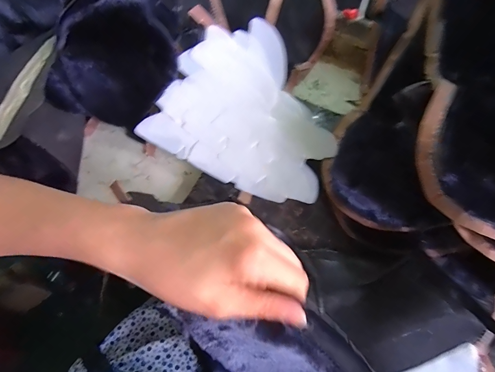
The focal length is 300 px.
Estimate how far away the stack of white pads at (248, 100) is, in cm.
47.2
